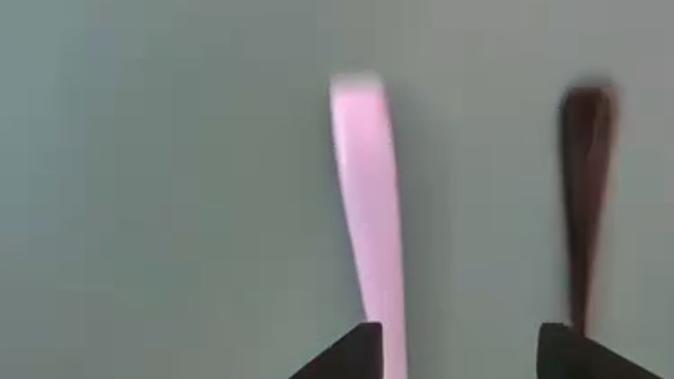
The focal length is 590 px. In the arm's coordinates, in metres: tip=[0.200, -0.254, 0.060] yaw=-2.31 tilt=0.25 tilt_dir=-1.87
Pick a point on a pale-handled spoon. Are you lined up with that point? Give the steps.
Pale-handled spoon: at (374, 258)
Spot straight below the gripper: (398, 263)
Gap right in the picture ≈ -0.006 m
Gap up in the picture ≈ 0.002 m
Picture right, in the arm's axes = (cos(yaw), sin(yaw)) = (cos(-2.31), sin(-2.31)) = (-0.674, -0.739)
Picture up, in the arm's axes = (-sin(yaw), cos(yaw)) = (0.739, -0.674)
Move = gap right × picture right + gap up × picture up = -0.006 × (-0.674, -0.739) + 0.002 × (0.739, -0.674) = (0.006, 0.003) m
Goal = tip + move = (0.200, -0.254) + (0.006, 0.003) = (0.206, -0.251) m
Distance to move = √(0.006² + 0.003²) = 0.007 m
Lined up (within 0.02 m)? 0.007 < 0.02, so yes
